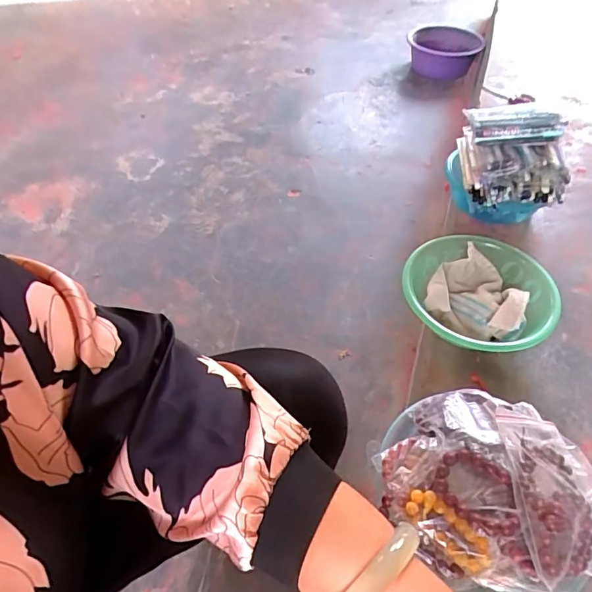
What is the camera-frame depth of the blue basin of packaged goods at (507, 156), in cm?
83.0
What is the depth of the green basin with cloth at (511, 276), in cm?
72.4
